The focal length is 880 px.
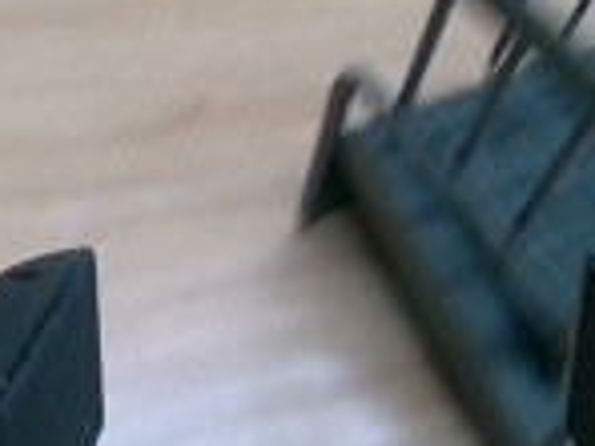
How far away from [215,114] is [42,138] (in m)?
0.053

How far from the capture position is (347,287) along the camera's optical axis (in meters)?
0.238

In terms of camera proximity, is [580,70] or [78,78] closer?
[580,70]

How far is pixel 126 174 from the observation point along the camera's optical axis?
0.809 ft

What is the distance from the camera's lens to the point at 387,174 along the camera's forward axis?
21.4 cm

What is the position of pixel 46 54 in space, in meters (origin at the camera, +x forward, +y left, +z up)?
(0.271, 0.079, 0.052)

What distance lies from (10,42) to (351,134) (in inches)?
4.75

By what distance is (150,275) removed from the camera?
22.7cm

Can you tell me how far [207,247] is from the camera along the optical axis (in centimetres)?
23.6

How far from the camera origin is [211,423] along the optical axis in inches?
8.06

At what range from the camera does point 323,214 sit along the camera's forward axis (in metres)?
0.251

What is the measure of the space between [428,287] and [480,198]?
0.083 ft

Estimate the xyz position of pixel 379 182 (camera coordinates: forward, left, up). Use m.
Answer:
(0.213, -0.019, 0.009)

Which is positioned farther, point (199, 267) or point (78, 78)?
point (78, 78)

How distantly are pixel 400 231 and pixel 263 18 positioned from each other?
12.2cm

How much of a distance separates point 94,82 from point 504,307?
141mm

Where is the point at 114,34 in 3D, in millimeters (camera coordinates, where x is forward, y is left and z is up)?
(282, 59, 61)

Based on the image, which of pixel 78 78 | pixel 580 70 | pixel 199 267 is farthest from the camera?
pixel 78 78

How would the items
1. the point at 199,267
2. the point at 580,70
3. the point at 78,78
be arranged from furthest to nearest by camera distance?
the point at 78,78 → the point at 199,267 → the point at 580,70

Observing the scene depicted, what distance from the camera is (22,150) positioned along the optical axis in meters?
0.244

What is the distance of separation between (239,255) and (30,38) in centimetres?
10.2

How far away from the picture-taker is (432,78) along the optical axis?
0.972 ft
